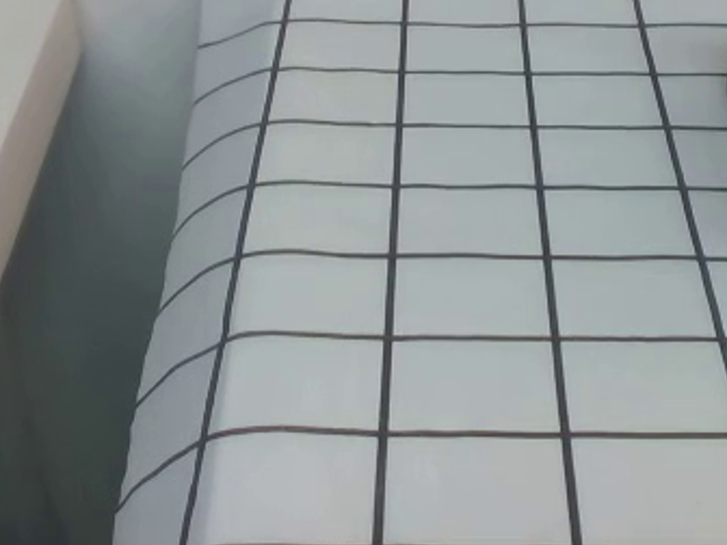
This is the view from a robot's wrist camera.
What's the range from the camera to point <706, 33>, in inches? approx. 22.7 inches
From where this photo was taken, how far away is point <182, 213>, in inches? approx. 19.4 inches
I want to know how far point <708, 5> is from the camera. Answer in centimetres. approx. 59.7 centimetres
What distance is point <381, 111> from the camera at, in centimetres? approx. 53.2 centimetres
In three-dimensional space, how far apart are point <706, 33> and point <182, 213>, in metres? approx. 0.249 metres
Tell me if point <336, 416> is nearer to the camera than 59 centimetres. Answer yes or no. yes
